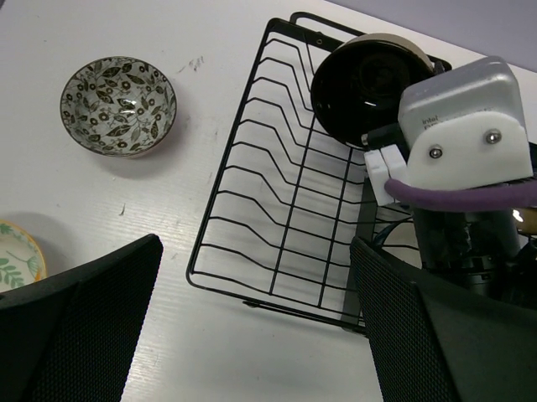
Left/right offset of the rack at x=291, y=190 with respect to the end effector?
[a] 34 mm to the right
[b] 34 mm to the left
[a]
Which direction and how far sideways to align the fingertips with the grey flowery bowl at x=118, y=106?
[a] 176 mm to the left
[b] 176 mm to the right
[a]
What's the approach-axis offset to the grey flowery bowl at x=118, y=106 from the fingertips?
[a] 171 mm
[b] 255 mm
[b]
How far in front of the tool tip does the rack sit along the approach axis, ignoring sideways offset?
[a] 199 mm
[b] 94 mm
[a]
